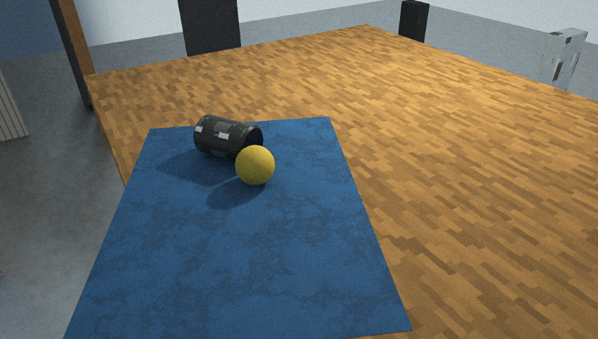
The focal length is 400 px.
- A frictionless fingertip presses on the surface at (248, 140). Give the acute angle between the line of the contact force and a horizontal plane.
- about 1°
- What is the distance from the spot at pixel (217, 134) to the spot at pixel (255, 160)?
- about 11.1 centimeters
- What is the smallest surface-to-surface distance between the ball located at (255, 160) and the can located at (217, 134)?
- about 0.4 centimeters
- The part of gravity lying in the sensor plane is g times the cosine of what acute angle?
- about 34°
